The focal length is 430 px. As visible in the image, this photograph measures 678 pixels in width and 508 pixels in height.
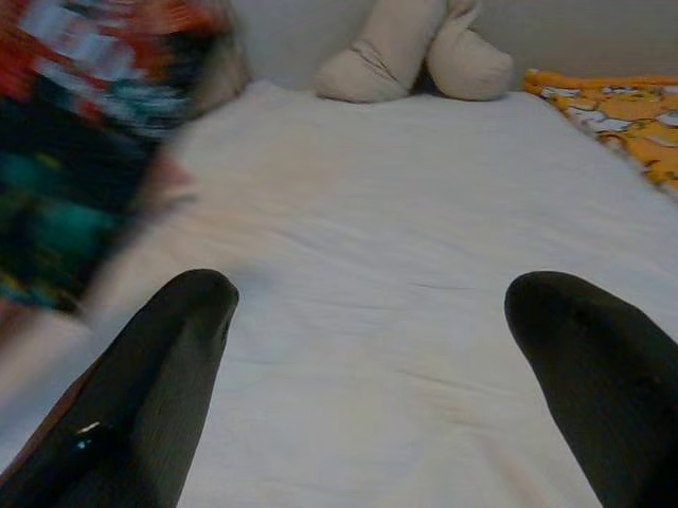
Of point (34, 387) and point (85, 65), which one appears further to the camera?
point (34, 387)

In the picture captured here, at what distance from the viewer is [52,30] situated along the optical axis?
22.9 centimetres

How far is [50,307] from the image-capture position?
0.256m

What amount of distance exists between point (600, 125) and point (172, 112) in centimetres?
78.8

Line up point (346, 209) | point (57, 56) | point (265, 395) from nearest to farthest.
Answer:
point (57, 56)
point (265, 395)
point (346, 209)

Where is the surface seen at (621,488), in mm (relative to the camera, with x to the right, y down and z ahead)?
(45, 37, 69)

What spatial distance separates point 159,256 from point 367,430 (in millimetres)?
278

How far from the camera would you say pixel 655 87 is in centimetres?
100.6

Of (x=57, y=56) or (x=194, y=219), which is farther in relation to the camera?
(x=194, y=219)

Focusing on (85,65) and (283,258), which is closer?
(85,65)

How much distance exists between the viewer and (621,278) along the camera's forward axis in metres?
0.391

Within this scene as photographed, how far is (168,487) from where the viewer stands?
0.070 meters

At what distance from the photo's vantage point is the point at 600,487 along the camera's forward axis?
74 mm

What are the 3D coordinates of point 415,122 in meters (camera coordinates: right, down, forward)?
(0.152, -0.253, 0.845)

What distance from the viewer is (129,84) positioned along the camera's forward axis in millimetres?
246

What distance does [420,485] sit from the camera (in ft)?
0.763

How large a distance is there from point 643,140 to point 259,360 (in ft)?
2.393

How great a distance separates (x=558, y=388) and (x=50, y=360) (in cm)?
33.8

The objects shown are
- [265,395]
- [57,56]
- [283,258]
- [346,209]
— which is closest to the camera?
[57,56]

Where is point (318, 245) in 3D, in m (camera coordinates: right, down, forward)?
(-0.020, -0.007, 0.450)

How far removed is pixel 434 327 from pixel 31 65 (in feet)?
0.997

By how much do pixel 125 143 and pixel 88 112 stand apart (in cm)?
2.4

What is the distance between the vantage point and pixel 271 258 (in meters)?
0.428
